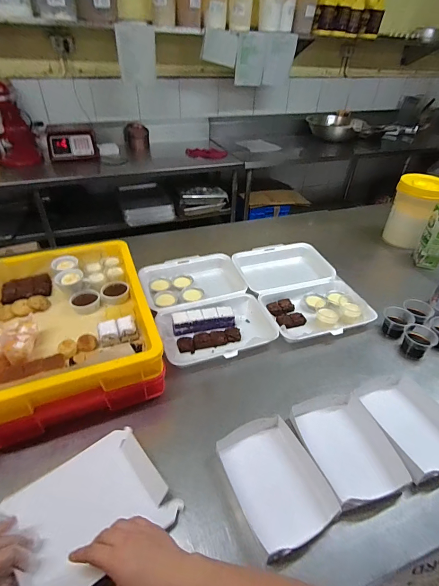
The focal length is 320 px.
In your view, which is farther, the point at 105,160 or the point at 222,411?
the point at 105,160

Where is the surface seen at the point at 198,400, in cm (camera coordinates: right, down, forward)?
(-4.4, 23.1, 68.8)

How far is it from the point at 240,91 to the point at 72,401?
8.536 ft

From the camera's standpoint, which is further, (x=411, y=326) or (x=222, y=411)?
(x=411, y=326)

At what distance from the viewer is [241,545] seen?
478mm

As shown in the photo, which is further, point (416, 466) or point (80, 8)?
point (80, 8)

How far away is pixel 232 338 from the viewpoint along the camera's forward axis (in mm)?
794

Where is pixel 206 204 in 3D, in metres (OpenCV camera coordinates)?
(-0.090, -0.609, 2.204)

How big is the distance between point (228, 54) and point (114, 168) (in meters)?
1.04

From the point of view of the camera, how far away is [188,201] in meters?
2.13

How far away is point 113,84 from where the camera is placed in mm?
2143

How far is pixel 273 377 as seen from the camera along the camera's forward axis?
0.74 meters

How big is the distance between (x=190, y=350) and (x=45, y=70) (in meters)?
2.27

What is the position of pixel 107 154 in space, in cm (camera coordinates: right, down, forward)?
(-75.3, -93.1, 214.1)

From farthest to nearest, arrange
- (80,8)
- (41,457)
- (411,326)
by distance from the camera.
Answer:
(80,8)
(411,326)
(41,457)

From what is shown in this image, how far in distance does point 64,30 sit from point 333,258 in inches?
84.03

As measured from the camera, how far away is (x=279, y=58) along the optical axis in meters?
2.17

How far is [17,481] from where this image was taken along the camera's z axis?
0.54 m

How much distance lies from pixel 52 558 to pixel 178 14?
265.3 cm

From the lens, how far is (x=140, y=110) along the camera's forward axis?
7.560 feet

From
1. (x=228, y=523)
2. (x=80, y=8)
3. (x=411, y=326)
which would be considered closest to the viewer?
(x=228, y=523)

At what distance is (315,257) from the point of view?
40.85 inches

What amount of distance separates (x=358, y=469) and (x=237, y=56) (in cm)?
240.7
